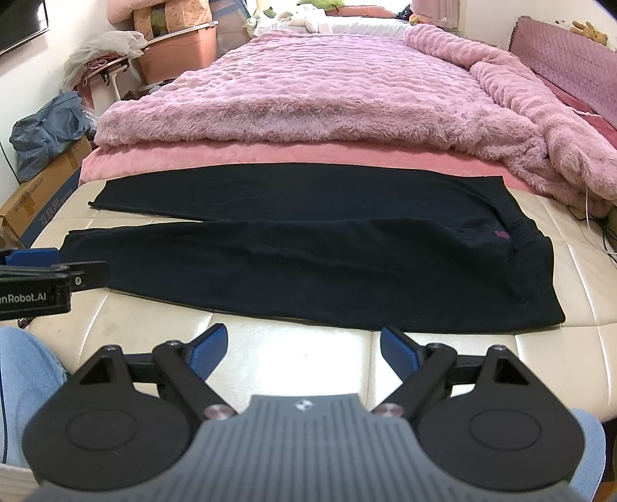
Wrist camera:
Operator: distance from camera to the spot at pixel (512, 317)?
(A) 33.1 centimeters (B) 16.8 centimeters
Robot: (A)
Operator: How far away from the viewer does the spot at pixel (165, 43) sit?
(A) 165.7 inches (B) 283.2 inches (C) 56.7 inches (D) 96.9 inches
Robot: (C)
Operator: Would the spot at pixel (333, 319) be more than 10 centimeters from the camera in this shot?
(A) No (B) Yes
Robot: (B)
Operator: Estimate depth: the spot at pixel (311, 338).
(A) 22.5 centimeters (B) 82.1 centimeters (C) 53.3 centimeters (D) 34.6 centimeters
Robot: (D)
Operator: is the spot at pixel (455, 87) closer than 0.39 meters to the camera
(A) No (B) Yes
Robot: (A)
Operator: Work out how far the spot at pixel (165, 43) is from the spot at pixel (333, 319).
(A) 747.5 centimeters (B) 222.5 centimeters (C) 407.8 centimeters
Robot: (B)
